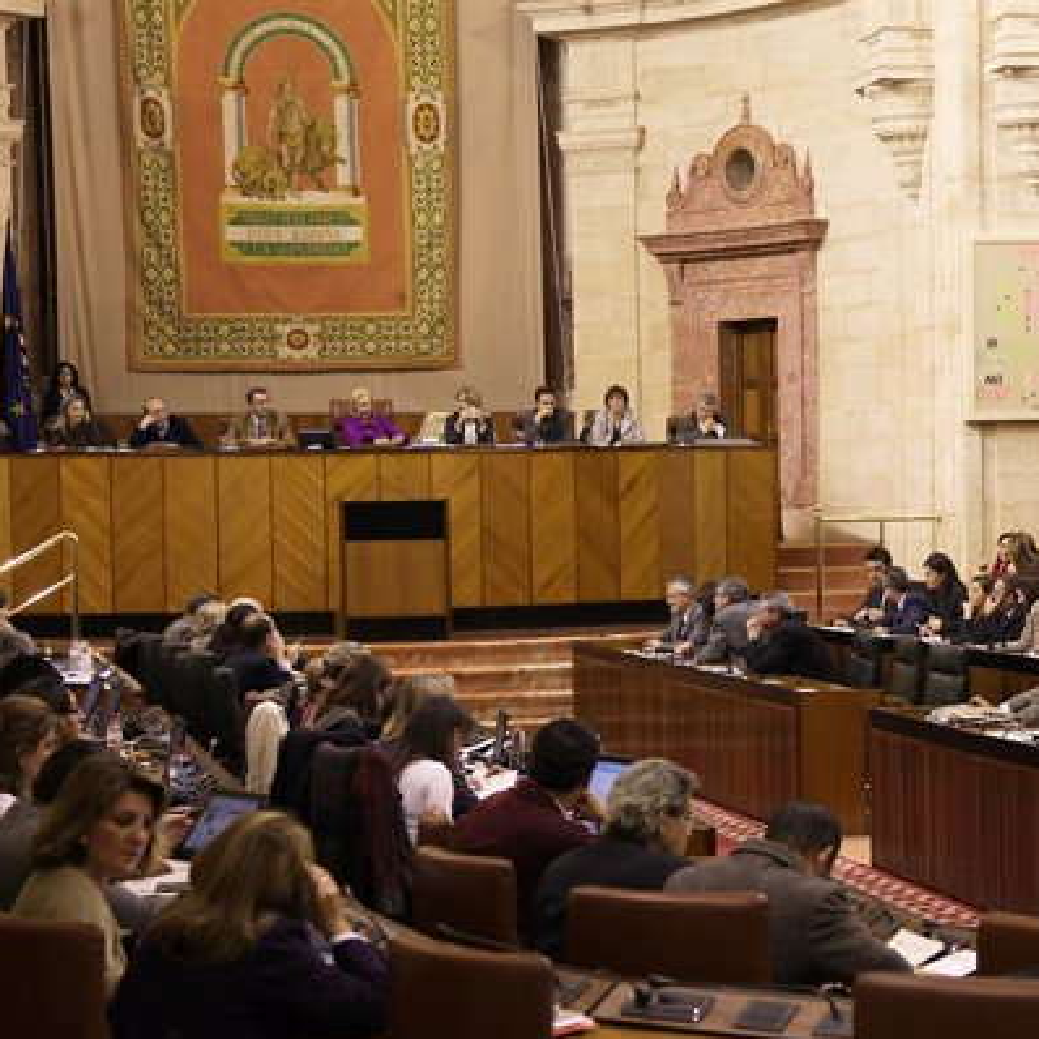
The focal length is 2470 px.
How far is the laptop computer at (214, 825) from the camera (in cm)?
681.2
